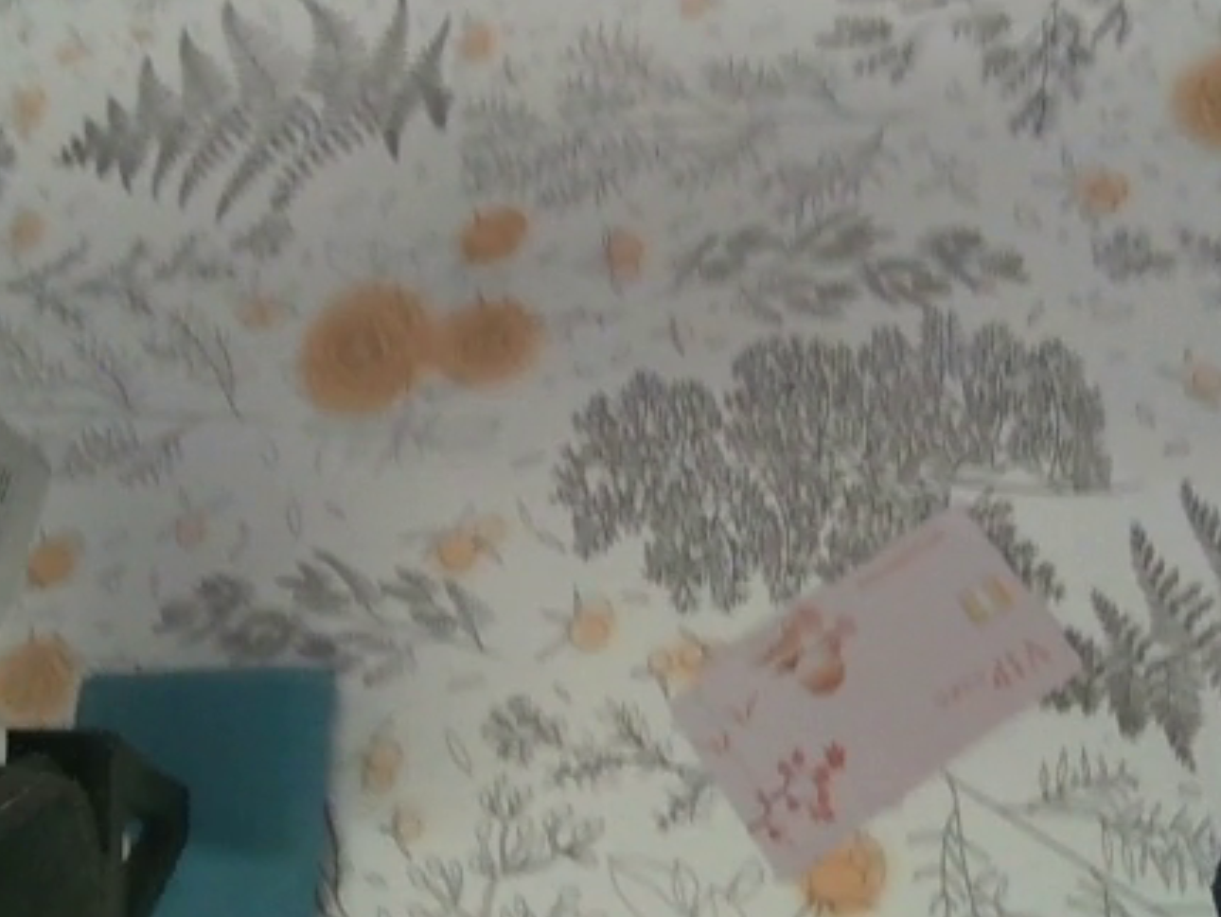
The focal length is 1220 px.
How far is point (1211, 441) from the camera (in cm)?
32.3
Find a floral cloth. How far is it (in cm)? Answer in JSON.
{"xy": [577, 180], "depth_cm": 40.0}
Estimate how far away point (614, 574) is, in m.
0.343
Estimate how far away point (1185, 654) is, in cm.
30.3
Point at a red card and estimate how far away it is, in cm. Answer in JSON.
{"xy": [847, 699], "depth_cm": 31.4}
